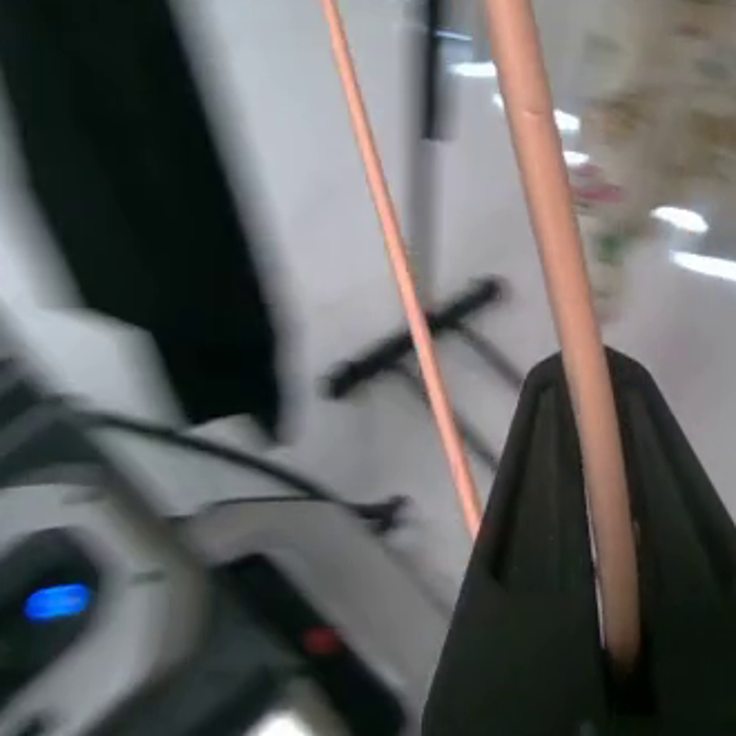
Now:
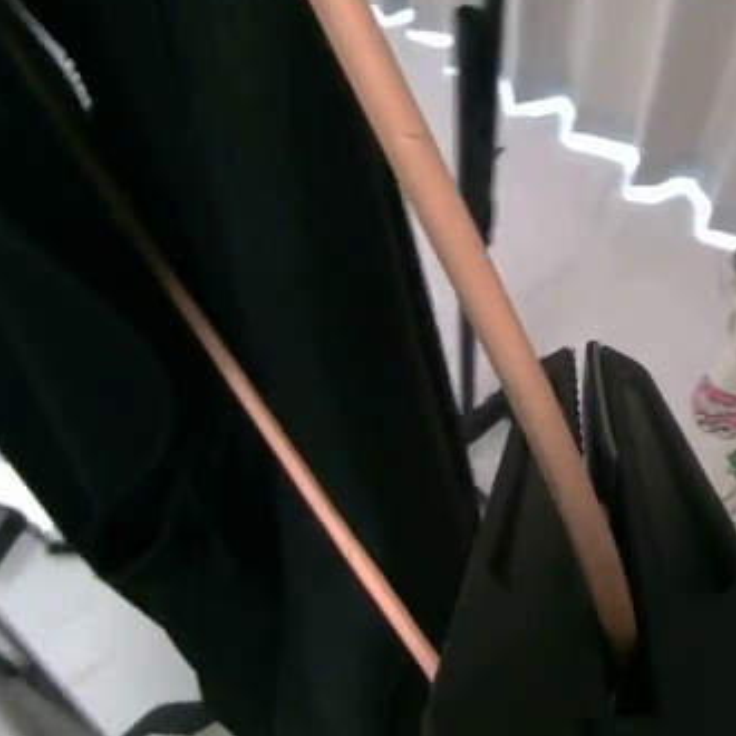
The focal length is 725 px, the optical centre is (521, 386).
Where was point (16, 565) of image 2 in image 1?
out of view
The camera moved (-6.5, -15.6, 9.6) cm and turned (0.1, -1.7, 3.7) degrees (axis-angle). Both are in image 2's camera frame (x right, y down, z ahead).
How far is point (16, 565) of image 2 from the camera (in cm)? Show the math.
In image 1: out of view, so can't triangulate
Depth ≈ 101.8 cm
